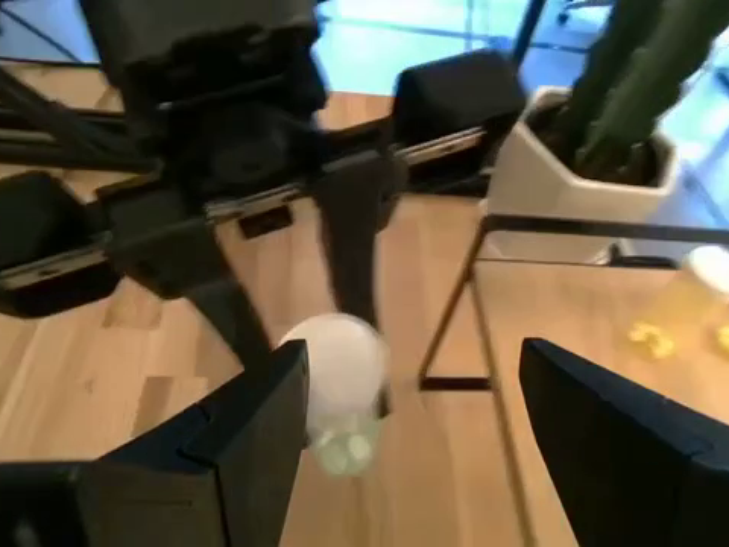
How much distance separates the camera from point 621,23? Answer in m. about 0.305 m
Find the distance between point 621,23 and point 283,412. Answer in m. about 0.337 m
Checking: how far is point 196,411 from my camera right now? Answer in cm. about 7.2 cm
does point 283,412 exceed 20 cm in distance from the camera nope
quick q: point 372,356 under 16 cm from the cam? yep
